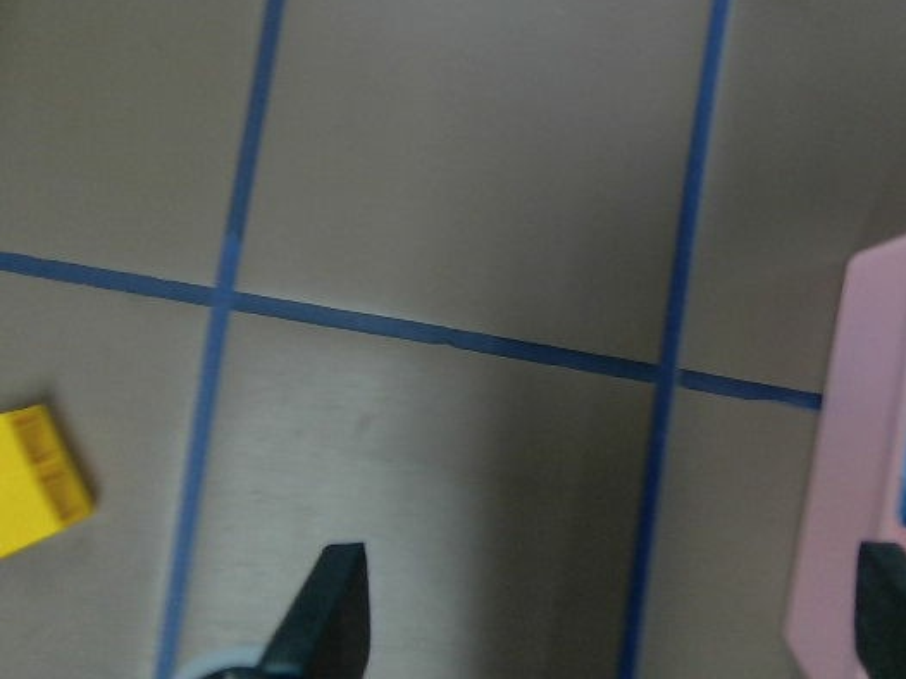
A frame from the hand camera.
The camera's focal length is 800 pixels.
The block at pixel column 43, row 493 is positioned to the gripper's left.
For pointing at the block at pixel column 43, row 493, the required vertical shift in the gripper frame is down.
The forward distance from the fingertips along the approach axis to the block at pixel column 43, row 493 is 0.215 meters.
